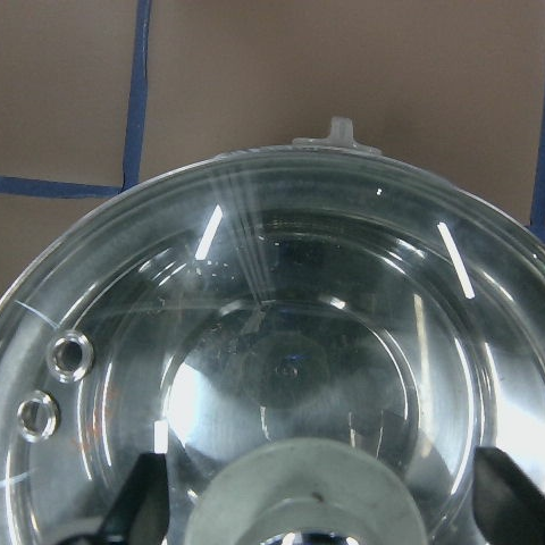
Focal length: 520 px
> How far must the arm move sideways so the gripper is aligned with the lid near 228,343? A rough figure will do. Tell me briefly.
Laterally, the lid near 228,343 lies away from the gripper tips by 4 cm left.
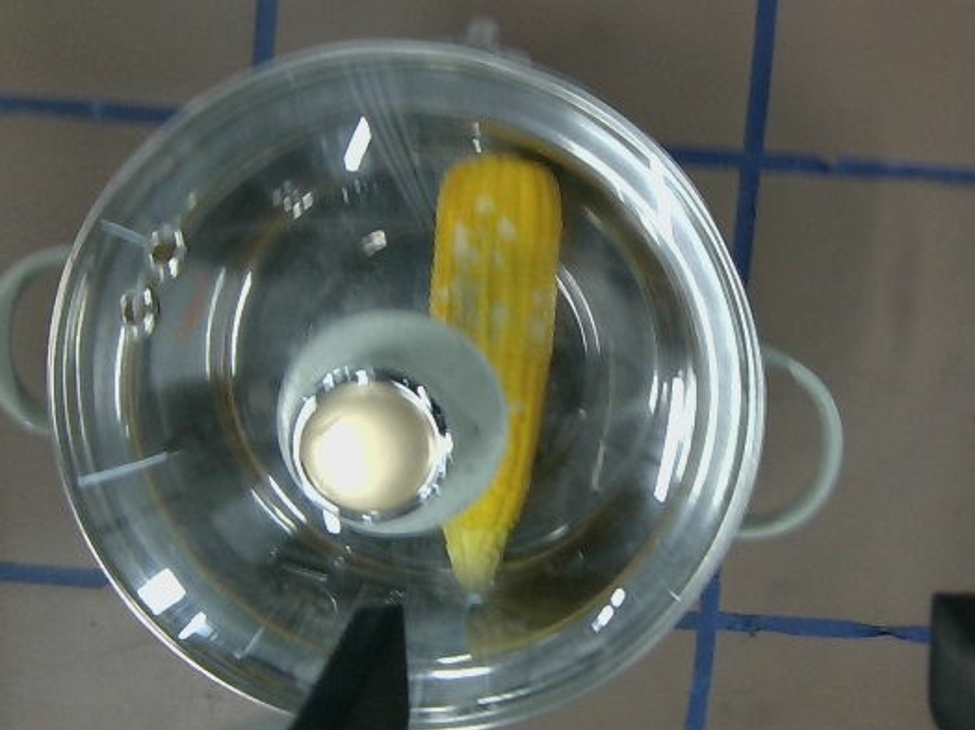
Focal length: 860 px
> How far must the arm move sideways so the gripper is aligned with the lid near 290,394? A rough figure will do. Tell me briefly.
Laterally, the lid near 290,394 lies away from the gripper tips by 11 cm left.
